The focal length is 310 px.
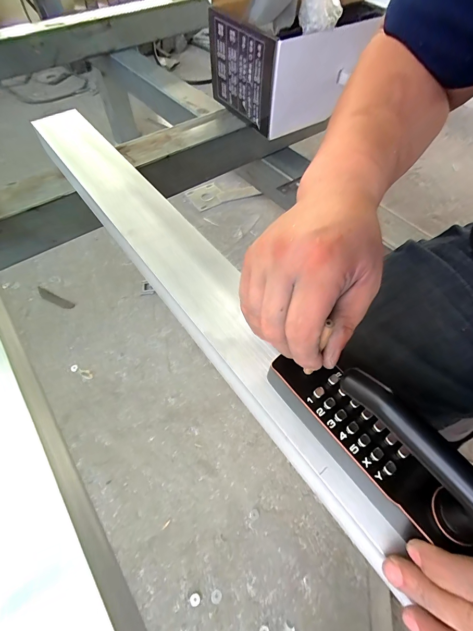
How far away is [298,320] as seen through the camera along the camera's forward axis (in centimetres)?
17.3

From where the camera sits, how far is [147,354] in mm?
786

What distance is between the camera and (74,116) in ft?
1.579

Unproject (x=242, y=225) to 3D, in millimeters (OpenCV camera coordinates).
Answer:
(21, -308, 1058)

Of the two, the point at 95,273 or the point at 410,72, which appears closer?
the point at 410,72

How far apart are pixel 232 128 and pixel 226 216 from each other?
0.513m

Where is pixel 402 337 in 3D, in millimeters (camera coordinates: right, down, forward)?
(177, 23, 329)

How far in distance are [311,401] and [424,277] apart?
0.767 ft

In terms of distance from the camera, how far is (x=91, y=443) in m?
0.669

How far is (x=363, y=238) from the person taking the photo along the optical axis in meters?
0.180

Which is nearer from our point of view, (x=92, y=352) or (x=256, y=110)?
(x=256, y=110)

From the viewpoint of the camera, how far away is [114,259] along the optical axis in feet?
3.122

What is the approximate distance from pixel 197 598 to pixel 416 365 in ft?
1.792

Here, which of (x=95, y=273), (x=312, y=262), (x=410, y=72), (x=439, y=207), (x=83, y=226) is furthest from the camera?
(x=439, y=207)

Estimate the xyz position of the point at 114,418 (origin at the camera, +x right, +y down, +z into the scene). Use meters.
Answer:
(-0.275, 0.232, 0.697)

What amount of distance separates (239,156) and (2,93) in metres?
1.489

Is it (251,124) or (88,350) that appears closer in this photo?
(251,124)

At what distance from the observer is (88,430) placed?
0.681 metres

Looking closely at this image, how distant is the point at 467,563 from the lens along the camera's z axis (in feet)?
0.508

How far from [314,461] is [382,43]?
1.163ft

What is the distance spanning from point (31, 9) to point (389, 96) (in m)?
2.315

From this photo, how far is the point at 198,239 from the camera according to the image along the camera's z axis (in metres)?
0.342

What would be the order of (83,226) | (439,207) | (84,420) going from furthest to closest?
(439,207) → (84,420) → (83,226)
